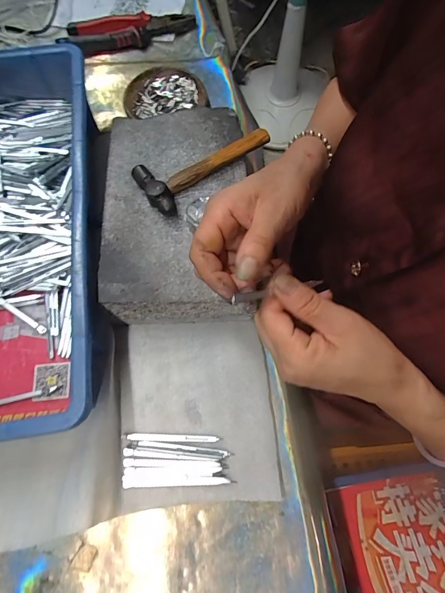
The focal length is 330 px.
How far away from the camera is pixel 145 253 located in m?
0.332

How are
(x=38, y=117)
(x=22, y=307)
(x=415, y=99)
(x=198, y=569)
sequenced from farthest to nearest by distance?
(x=38, y=117) → (x=22, y=307) → (x=198, y=569) → (x=415, y=99)

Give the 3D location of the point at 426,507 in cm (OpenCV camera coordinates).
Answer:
(33.6, 34.6, 54.9)

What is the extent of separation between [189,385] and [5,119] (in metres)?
0.397

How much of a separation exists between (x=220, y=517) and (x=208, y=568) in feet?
0.127

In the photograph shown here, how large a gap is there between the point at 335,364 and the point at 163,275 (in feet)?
0.594

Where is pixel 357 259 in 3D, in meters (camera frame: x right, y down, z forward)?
(0.115, -0.032, 0.278)

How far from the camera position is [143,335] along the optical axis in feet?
1.188

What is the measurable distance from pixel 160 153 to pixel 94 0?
0.402m

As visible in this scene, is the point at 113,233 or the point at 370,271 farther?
the point at 113,233

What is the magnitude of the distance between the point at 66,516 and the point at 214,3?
3.766ft

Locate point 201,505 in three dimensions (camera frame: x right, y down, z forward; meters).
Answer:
(-0.019, 0.193, 0.313)

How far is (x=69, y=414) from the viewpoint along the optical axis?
0.871 feet

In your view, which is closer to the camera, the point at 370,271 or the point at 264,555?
the point at 370,271

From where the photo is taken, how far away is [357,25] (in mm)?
308

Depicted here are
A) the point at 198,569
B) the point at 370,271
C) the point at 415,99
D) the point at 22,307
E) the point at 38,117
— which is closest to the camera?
the point at 415,99

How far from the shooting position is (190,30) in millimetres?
520

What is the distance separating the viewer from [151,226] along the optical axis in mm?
342

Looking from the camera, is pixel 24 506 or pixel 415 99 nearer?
pixel 415 99

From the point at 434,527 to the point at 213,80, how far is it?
0.782 metres

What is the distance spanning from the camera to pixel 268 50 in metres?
1.107

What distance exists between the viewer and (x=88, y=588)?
0.291 meters

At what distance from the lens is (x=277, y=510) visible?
1.020ft
